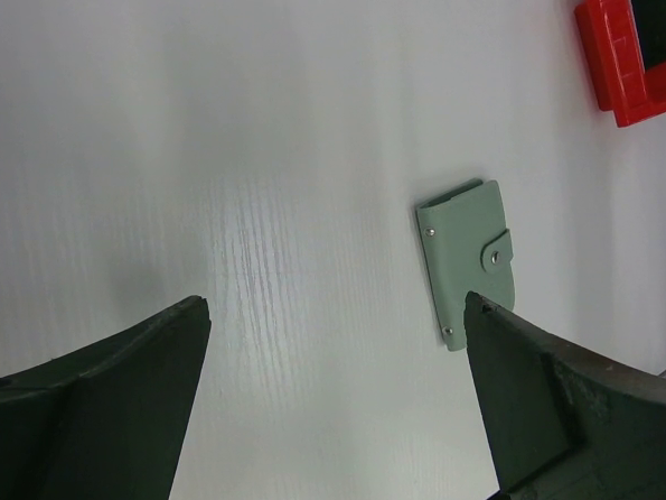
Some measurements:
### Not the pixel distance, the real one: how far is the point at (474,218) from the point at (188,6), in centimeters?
21.5

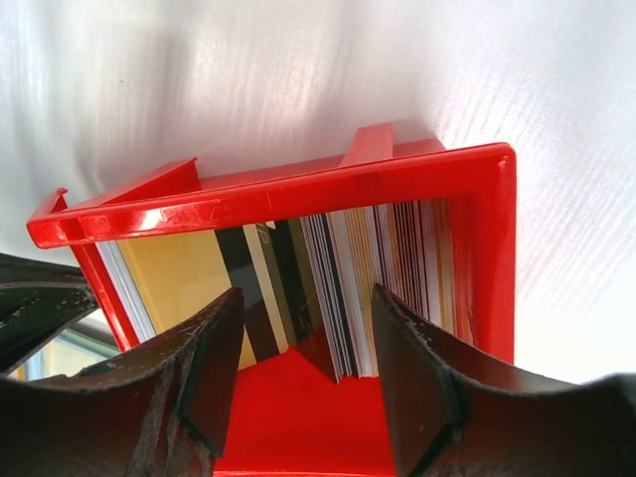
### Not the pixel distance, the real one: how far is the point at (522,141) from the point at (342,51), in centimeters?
8.1

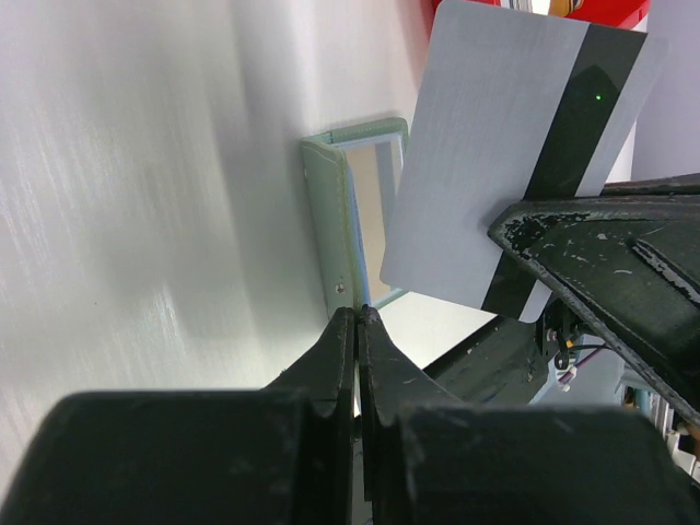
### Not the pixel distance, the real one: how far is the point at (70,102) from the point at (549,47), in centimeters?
14.0

